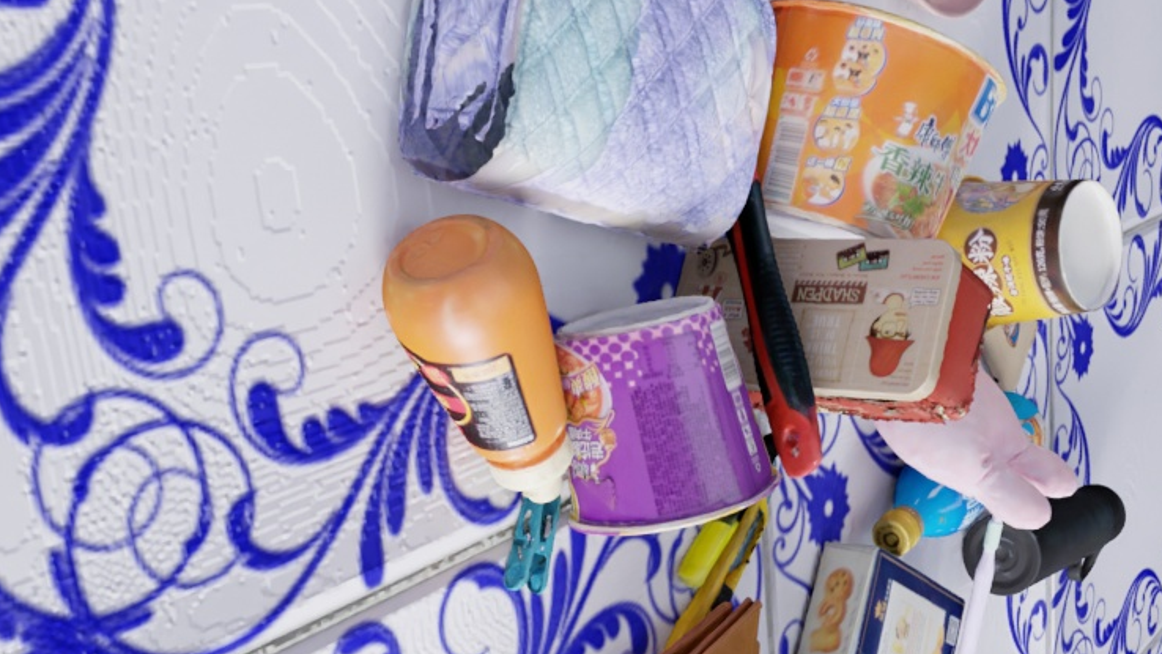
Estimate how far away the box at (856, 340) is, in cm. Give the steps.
Opposite edges: (677, 290), (991, 292)
Actual span across the line of sight: about 17.0 cm
Span in pixels = sqrt((991 - 677)^2 + (292 - 290)^2) = 314 px
Focal length: about 1440 px
Depth = focal length * actual span / span in pixels = 1440 * 17.0 / 314 = 78.0 cm
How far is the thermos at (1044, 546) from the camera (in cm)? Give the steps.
Opposite edges: (963, 564), (1126, 516)
Actual span across the line of sight: about 14.9 cm
Span in pixels = sqrt((1126 - 963)^2 + (564 - 516)^2) = 170 px
Depth = focal length * actual span / span in pixels = 1440 * 14.9 / 170 = 126.2 cm
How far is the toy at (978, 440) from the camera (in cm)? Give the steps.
Opposite edges: (877, 424), (1081, 483)
Actual span across the line of sight: about 14.9 cm
Span in pixels = sqrt((1081 - 877)^2 + (483 - 424)^2) = 212 px
Depth = focal length * actual span / span in pixels = 1440 * 14.9 / 212 = 101.2 cm
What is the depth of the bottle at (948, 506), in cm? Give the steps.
Opposite edges: (872, 540), (1039, 417)
Actual span across the line of sight: about 15.5 cm
Span in pixels = sqrt((1039 - 872)^2 + (540 - 417)^2) = 207 px
Depth = focal length * actual span / span in pixels = 1440 * 15.5 / 207 = 107.8 cm
